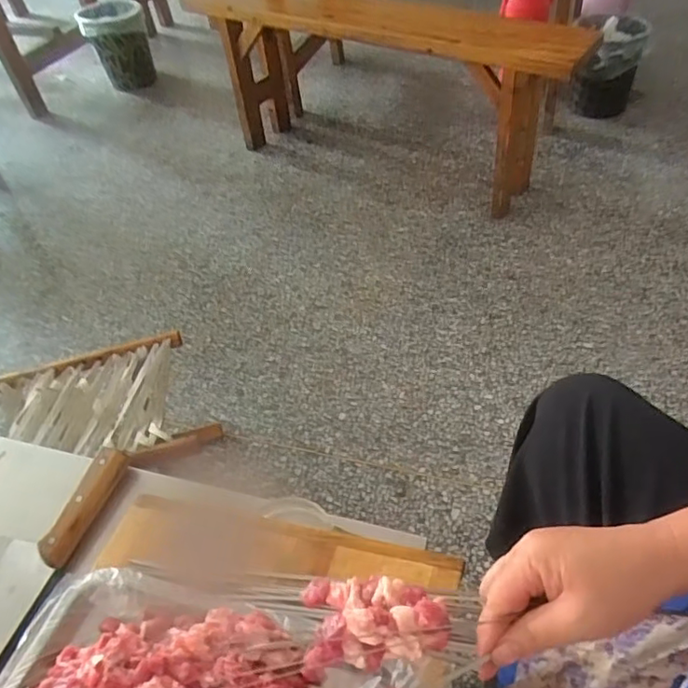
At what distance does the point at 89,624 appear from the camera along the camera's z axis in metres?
0.50

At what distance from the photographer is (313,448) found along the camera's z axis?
46.32 inches

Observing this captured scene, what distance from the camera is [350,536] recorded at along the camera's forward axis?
0.53 meters

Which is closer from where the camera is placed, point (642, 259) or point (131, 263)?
point (642, 259)

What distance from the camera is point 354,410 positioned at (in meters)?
1.23

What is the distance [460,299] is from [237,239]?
67.2 centimetres

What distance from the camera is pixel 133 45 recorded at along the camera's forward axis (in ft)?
7.86

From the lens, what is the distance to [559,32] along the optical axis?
1417 millimetres

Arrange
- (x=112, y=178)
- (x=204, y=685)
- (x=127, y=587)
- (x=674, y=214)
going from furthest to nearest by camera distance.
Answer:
1. (x=112, y=178)
2. (x=674, y=214)
3. (x=127, y=587)
4. (x=204, y=685)

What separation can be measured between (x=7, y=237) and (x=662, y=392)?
183.8cm

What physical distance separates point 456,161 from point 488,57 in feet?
1.72

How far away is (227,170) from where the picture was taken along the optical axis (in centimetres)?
200.4

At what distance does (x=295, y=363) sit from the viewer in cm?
134.7

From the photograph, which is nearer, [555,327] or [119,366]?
[119,366]

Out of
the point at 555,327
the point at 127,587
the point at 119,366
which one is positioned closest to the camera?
the point at 127,587

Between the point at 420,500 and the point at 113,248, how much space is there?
46.44 inches

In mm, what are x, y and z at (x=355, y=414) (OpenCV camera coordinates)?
(27, 149, 1218)

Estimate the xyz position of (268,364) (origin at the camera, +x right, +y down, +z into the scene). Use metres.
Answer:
(-0.169, 0.048, 1.357)

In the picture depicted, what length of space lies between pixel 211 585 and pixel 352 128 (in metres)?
1.90

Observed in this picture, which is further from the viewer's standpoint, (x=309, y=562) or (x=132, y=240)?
(x=132, y=240)

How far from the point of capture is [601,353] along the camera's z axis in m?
1.26

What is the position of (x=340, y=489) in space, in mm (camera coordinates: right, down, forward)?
(-5, 278, 1100)

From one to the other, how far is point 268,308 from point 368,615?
1.17 m
